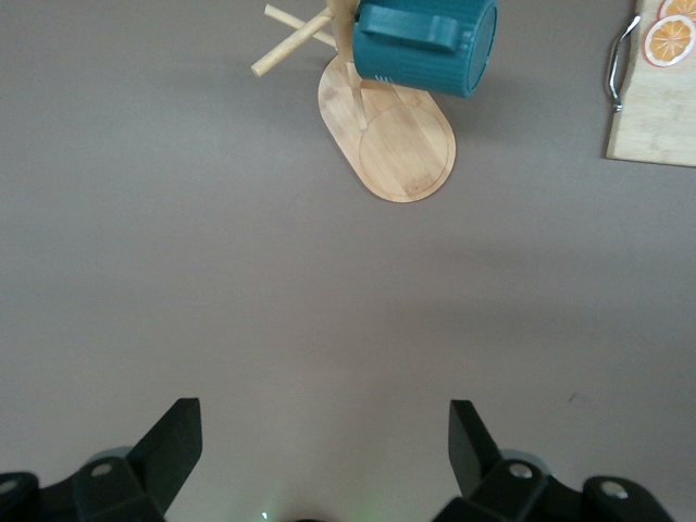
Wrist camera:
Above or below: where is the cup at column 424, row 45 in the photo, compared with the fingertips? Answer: Above
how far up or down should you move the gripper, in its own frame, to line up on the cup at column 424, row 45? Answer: Up by 21.1 cm
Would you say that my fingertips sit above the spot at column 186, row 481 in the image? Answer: Yes
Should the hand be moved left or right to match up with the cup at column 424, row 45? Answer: Right
